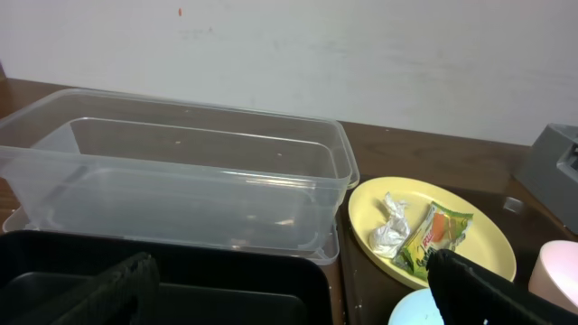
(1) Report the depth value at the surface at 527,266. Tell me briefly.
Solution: It's 33.3 centimetres away.
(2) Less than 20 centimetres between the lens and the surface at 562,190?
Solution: no
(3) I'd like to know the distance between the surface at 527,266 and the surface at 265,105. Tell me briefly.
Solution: About 48.1 centimetres apart.
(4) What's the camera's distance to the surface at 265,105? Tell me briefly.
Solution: 59.6 centimetres or so.
